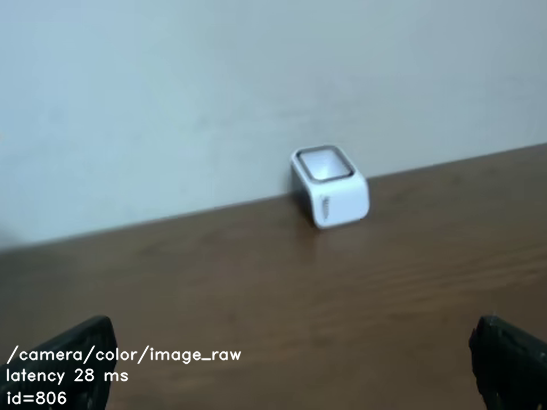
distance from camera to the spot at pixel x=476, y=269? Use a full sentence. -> Along the camera's viewing axis, the spot at pixel x=476, y=269 is 42 cm out.
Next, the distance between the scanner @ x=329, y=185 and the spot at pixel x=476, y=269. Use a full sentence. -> A straight line from the scanner @ x=329, y=185 to the spot at pixel x=476, y=269 would be 21 cm long.
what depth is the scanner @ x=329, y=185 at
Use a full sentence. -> In camera coordinates, the scanner @ x=329, y=185 has a depth of 51 cm.
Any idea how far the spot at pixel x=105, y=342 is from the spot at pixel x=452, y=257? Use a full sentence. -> distance from the spot at pixel x=105, y=342 to the spot at pixel x=452, y=257 is roughly 44 cm
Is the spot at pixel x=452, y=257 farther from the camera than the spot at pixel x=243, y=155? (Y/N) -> N
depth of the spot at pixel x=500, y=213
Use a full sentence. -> The z-distance from the camera to the spot at pixel x=500, y=213 is 53 cm.
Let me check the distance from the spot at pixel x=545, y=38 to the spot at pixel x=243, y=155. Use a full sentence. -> The 3D distance between the spot at pixel x=545, y=38 and the spot at pixel x=243, y=155 comes to 63 cm.
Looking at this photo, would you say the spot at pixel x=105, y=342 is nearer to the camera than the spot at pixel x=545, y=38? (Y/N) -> Y
